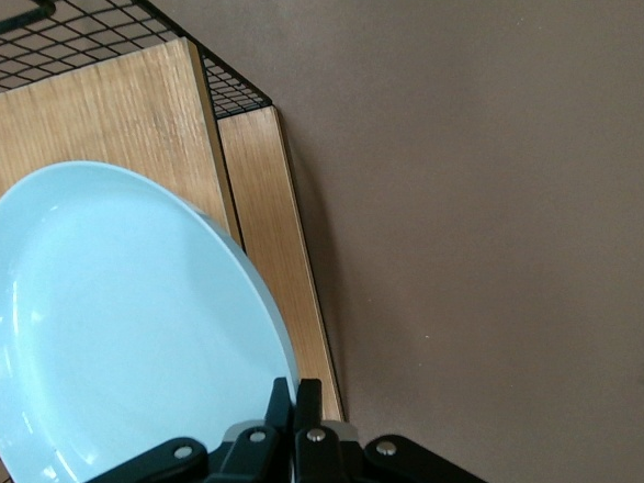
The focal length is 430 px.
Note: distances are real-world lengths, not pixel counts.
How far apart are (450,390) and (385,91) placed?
250 millimetres

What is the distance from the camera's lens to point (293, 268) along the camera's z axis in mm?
342

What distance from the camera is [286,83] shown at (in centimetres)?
34.6

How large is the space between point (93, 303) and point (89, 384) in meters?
0.039

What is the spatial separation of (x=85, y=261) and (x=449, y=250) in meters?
0.256

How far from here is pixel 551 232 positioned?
324mm

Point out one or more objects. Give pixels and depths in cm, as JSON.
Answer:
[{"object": "plate", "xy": [114, 333], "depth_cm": 18.4}, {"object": "wooden boards", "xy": [263, 234], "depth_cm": 34.3}]

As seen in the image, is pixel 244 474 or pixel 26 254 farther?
pixel 26 254

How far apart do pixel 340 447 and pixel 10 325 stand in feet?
0.560

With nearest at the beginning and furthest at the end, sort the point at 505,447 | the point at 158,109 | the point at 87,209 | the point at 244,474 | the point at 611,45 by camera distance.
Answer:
1. the point at 244,474
2. the point at 87,209
3. the point at 158,109
4. the point at 611,45
5. the point at 505,447

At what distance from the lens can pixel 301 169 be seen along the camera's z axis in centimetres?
34.9

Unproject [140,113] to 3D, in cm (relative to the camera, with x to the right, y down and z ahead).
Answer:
(-8.5, -6.0, 19.9)

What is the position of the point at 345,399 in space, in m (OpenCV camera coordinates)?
(0.020, 0.138, 0.369)

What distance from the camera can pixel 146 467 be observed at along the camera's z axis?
103 millimetres

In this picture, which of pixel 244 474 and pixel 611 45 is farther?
pixel 611 45

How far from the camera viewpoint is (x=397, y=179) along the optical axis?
0.341 meters

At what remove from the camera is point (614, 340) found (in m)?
0.323

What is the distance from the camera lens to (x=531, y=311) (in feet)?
1.089
